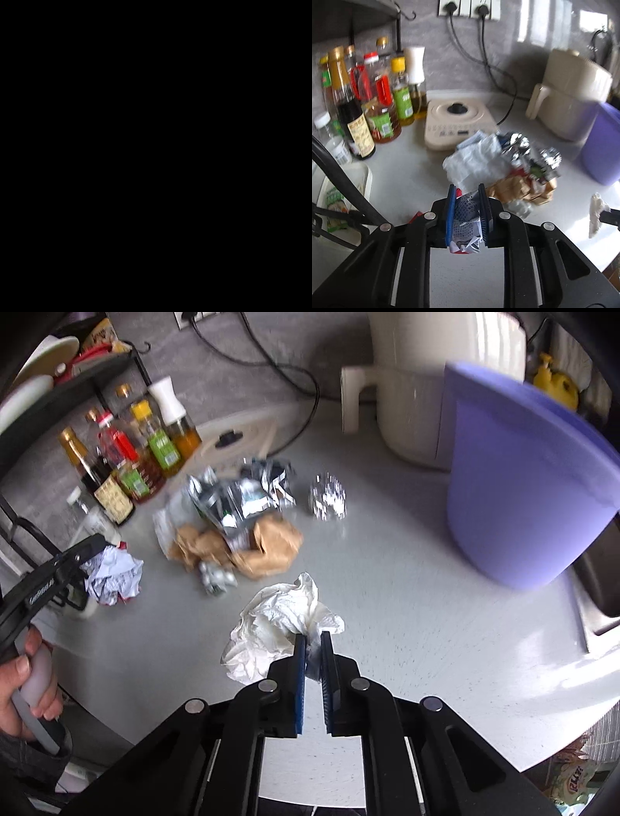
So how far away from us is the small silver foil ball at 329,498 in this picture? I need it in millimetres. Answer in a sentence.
The camera sees the small silver foil ball at 329,498 at a depth of 226 millimetres.
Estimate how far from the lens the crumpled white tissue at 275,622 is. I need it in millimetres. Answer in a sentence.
The camera is separated from the crumpled white tissue at 275,622 by 128 millimetres.
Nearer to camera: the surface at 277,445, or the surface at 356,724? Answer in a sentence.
Comparing the surface at 277,445 with the surface at 356,724, the nearer to the camera is the surface at 356,724.
